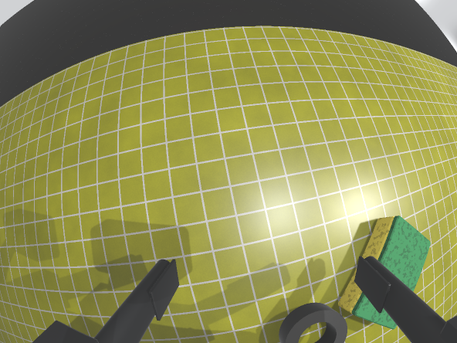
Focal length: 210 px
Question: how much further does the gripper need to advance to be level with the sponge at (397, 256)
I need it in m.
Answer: Around 0.023 m to go.

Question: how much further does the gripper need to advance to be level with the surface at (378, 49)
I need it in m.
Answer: Around 0.147 m to go.

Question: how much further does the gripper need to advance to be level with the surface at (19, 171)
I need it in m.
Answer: Around 0.028 m to go.

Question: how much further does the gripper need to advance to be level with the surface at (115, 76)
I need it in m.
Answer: Around 0.076 m to go.

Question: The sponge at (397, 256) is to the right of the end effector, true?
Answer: Yes

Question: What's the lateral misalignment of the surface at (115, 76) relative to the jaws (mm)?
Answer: It's 152 mm to the left.

